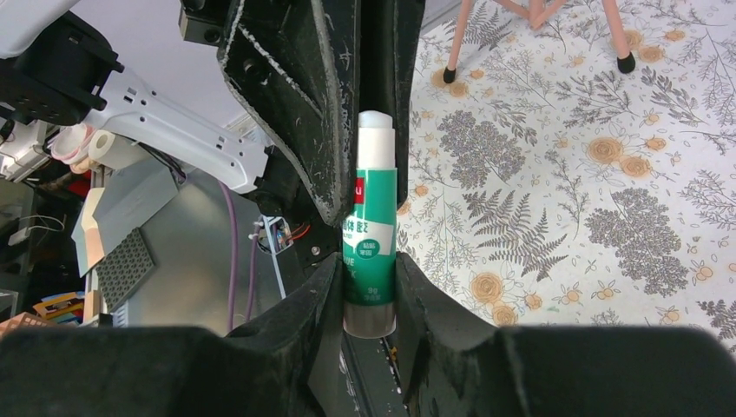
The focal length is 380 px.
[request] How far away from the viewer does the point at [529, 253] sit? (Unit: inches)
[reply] 18.7 inches
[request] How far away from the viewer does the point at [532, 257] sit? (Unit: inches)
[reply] 18.6 inches
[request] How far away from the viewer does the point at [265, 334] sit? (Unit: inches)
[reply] 2.7 inches
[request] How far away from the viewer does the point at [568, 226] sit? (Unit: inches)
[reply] 18.5 inches
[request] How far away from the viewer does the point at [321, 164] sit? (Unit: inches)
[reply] 5.1 inches
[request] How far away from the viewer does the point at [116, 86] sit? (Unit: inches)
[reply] 15.0 inches
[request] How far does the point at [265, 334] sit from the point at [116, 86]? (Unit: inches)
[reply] 16.7 inches
